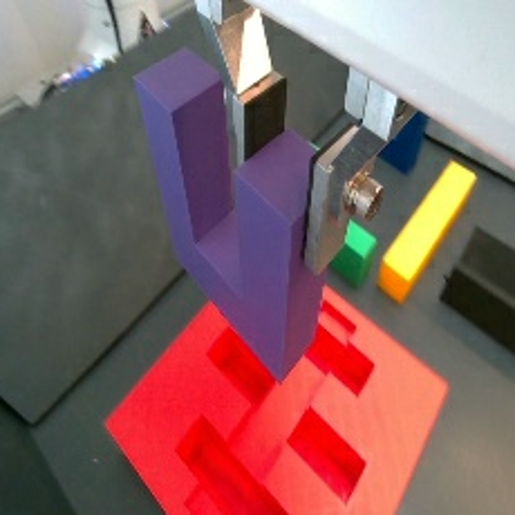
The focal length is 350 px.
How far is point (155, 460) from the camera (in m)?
0.303
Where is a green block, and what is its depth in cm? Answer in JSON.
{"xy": [357, 247], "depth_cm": 42.8}
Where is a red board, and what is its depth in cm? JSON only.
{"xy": [379, 482], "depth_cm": 29.3}
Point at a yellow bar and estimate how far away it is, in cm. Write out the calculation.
Location: (428, 229)
Opposite edges: (385, 292), (464, 167)
Size in pixels = sqrt((464 - 385)**2 + (292 - 167)**2) = 148 px
Physical size ~ 20.2 cm
Depth = focal length * physical size / size in pixels = 350 * 20.2 / 148 = 47.8 cm
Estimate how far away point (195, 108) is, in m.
0.162
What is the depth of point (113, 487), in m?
0.343
